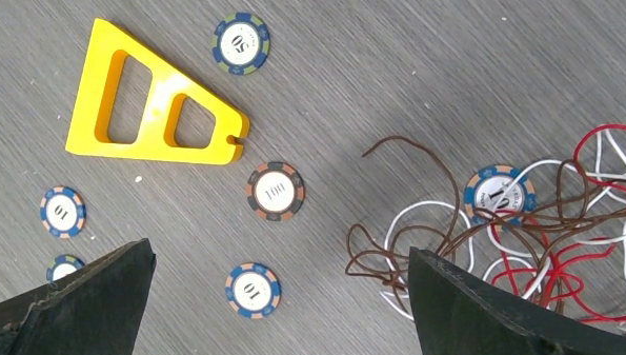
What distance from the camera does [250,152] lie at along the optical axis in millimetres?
311

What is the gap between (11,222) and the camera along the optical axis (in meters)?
0.35

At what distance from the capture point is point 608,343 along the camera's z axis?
0.236 feet

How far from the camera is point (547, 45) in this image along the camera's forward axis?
27.3 cm

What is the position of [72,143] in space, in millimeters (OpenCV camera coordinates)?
(-173, -24, 317)

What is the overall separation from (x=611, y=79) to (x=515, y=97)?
51 mm

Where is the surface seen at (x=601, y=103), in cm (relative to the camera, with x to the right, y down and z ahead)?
(16.4, -4.2, 27.1)

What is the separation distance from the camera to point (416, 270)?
140mm

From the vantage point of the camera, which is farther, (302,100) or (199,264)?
(199,264)

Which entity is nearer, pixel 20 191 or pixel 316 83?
pixel 316 83

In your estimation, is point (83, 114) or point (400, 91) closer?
point (400, 91)

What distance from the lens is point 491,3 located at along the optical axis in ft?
0.91

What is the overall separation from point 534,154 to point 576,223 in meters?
0.05

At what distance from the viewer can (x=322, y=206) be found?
0.30 metres

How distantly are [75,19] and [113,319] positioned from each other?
28.9 cm

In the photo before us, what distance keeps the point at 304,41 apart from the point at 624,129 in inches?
7.66

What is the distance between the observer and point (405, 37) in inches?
11.31

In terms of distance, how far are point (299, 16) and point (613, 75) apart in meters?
0.19

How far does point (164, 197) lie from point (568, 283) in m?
0.27

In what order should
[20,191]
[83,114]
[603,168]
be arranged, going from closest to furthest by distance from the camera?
[603,168]
[83,114]
[20,191]

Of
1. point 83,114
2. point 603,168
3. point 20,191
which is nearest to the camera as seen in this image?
point 603,168

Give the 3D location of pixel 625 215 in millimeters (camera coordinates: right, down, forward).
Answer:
(179, 22, 270)

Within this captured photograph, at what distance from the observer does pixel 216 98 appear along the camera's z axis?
0.30 metres
